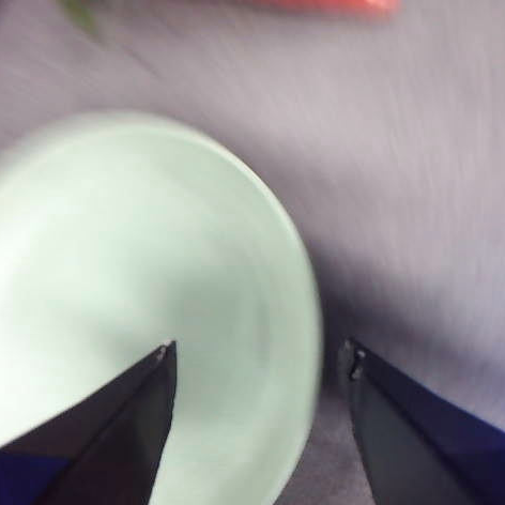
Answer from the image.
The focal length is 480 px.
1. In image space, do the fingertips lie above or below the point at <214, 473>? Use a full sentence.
The fingertips appear above the point at <214, 473> in the picture.
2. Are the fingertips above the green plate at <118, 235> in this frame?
No.
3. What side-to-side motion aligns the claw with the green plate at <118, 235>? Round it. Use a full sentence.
The side-to-side move that centers the gripper on the green plate at <118, 235> is 0.07 m to the left.
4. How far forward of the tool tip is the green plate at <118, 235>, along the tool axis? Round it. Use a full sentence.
The fingertips would come level with the green plate at <118, 235> after a forward move of 0.11 m.
